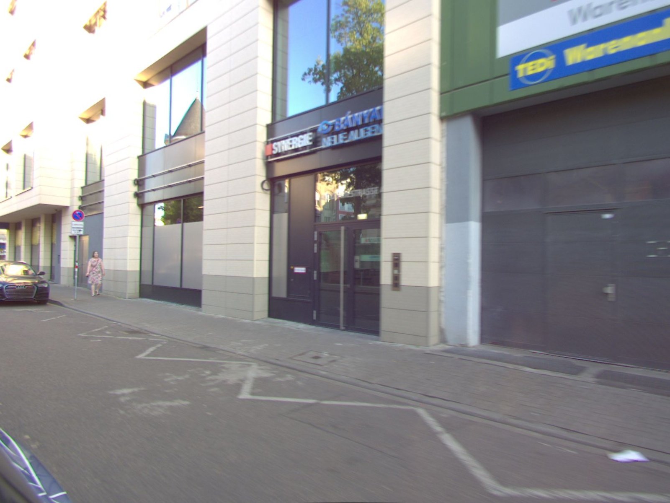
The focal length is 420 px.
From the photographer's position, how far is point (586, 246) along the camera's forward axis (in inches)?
242

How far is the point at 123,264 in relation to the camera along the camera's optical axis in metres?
16.5

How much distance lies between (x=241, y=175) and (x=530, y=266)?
751cm

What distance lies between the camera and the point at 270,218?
1103 cm

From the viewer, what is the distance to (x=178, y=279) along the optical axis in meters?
14.5

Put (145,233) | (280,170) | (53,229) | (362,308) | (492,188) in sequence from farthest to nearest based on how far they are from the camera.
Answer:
(53,229), (145,233), (362,308), (280,170), (492,188)

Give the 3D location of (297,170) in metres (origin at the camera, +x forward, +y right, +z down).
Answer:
(10.05, -0.89, -1.88)

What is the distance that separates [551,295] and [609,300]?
2.65 ft

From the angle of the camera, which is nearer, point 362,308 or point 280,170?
point 280,170

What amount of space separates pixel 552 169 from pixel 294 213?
19.4 ft

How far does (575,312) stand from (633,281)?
873mm

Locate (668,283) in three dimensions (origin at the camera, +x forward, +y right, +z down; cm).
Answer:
(543, 451, 42)

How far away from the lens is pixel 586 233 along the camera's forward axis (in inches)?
243

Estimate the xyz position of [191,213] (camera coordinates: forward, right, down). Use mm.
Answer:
(36553, -12242, -3153)

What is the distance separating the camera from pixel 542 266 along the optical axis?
656cm

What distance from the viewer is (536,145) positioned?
6705 millimetres

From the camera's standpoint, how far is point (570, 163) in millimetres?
6371

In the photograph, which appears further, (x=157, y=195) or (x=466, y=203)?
(x=157, y=195)

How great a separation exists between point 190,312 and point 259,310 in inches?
121

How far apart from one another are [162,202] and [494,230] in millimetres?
12140

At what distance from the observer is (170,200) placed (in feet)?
48.8

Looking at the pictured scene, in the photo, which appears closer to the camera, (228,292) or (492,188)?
(492,188)

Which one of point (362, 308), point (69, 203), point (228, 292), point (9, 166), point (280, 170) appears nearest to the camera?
point (280, 170)
